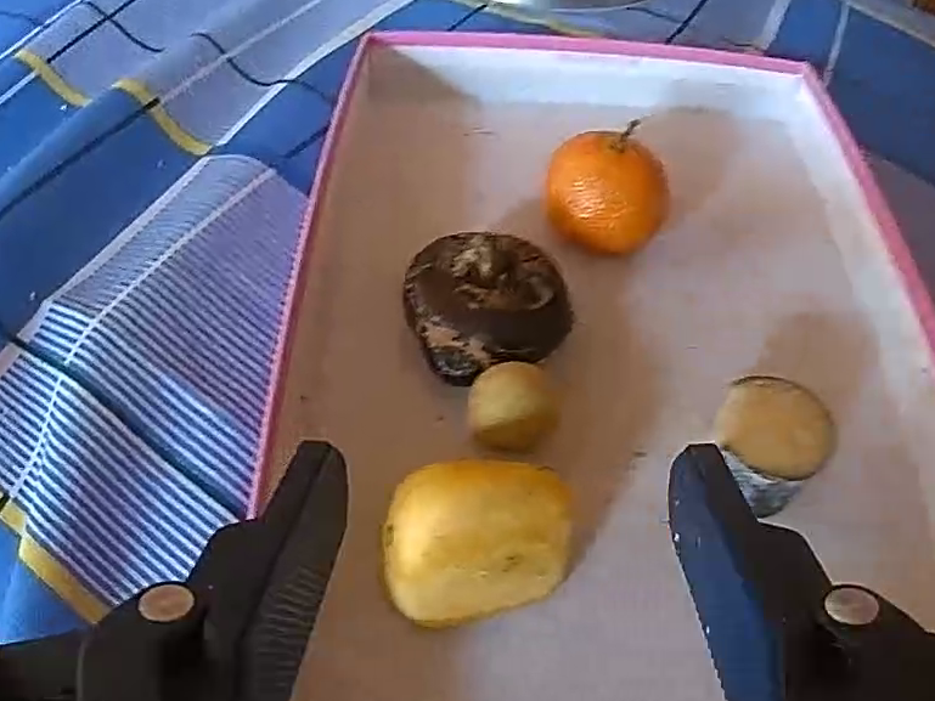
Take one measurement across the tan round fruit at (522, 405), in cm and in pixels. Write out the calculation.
Real size: about 2.3 cm
Opposite edges: (467, 405), (557, 405)
Apparent size = 557 - 467 = 90 px
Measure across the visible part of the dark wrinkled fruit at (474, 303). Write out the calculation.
Real size: about 4.6 cm
Opposite edges: (410, 325), (562, 275)
Apparent size = sqrt((562 - 410)^2 + (325 - 275)^2) = 160 px
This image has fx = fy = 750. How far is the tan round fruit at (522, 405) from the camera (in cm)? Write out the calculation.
Depth = focal length * real size / apparent size = 750 * 2.3 / 90 = 19.2 cm
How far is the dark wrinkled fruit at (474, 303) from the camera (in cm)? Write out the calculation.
Depth = focal length * real size / apparent size = 750 * 4.6 / 160 = 21.6 cm
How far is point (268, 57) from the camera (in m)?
0.324
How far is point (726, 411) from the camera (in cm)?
18.6
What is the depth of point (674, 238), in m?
0.259
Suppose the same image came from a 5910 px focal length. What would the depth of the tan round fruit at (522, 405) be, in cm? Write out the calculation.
Depth = focal length * real size / apparent size = 5910 * 2.3 / 90 = 151.0 cm
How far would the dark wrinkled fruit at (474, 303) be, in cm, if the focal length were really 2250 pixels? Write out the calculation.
Depth = focal length * real size / apparent size = 2250 * 4.6 / 160 = 64.7 cm
